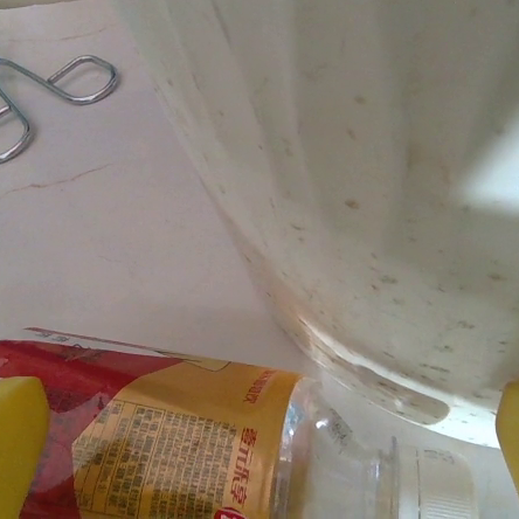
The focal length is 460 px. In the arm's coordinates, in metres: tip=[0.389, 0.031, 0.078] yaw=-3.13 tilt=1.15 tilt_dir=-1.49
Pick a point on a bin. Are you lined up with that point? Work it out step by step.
Bin: pixel (423, 168)
Going straight down, the gripper lands at: (280, 417)
Gap right in the picture ~ 0.027 m
Gap up in the picture ~ 0.010 m
Picture right, in the arm's axes = (cos(yaw), sin(yaw)) = (cos(-3.13), sin(-3.13)) = (-1.000, -0.012)
Picture up, in the arm's axes = (-sin(yaw), cos(yaw)) = (0.012, -1.000)
Move = gap right * picture right + gap up * picture up = 0.027 * (-1.000, -0.012) + 0.010 * (0.012, -1.000) = (-0.027, -0.010) m
Target = tip + move = (0.389, 0.031) + (-0.027, -0.010) = (0.362, 0.021) m
Length of the move = sqrt((-0.027)**2 + (-0.010)**2) = 0.029 m
Lined up (within 0.02 m)? 0.029 >= 0.02, so no
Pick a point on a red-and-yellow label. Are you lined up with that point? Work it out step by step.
Red-and-yellow label: pixel (165, 437)
Going straight down, the gripper lands at: (280, 417)
Gap right in the picture ~ -0.025 m
Gap up in the picture ~ -0.005 m
Picture right, in the arm's axes = (cos(yaw), sin(yaw)) = (cos(-3.13), sin(-3.13)) = (-1.000, -0.012)
Picture up, in the arm's axes = (-sin(yaw), cos(yaw)) = (0.012, -1.000)
Move = gap right * picture right + gap up * picture up = -0.025 * (-1.000, -0.012) + (-0.005) * (0.012, -1.000) = (0.025, 0.005) m
Target = tip + move = (0.389, 0.031) + (0.025, 0.005) = (0.414, 0.036) m
Length of the move = sqrt(0.025**2 + 0.005**2) = 0.025 m
Lined up (within 0.02 m)? 0.025 >= 0.02, so no
